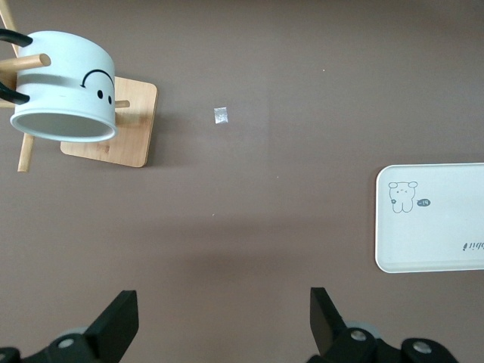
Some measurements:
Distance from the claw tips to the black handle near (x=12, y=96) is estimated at 25.8 cm.
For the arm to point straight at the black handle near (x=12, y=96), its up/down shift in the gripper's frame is 13.2 cm up.
